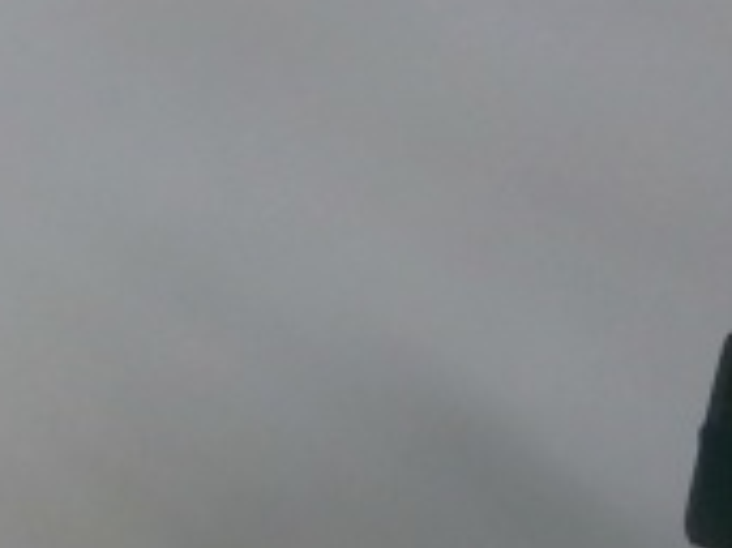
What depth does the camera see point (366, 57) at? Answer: 31.7 centimeters
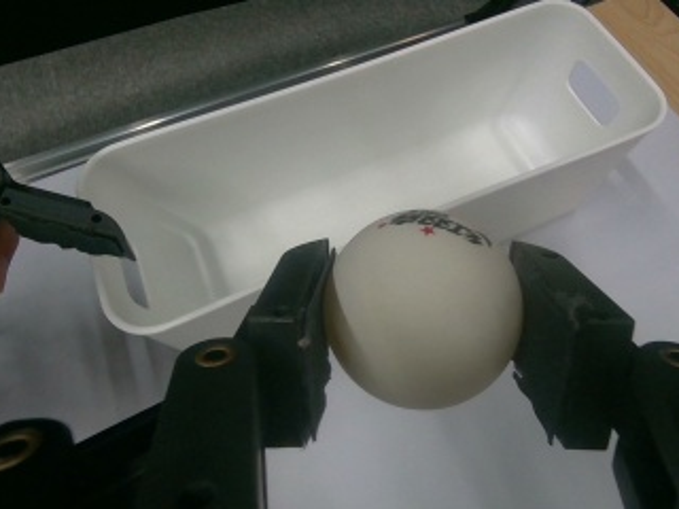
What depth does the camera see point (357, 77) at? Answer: 24.0 centimeters
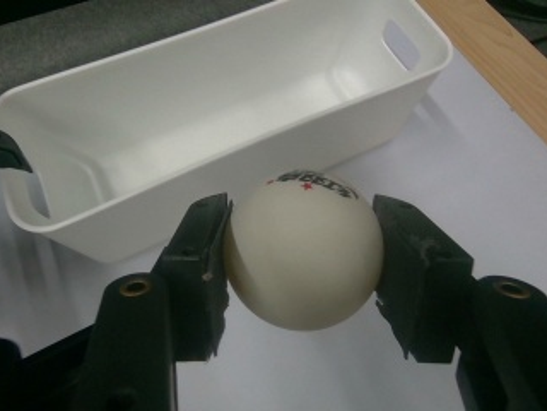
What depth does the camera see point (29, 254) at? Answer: 27.2 centimeters
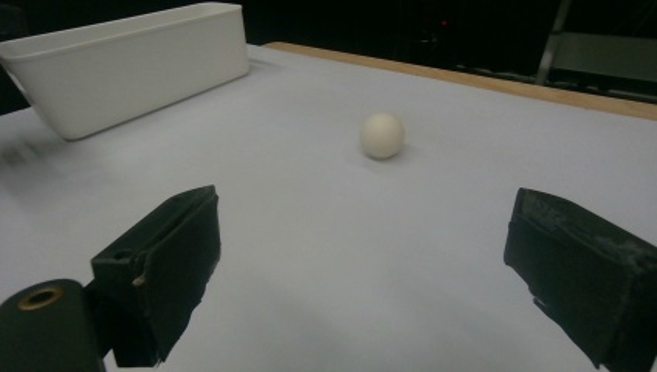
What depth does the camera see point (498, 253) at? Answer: 21.5 centimeters
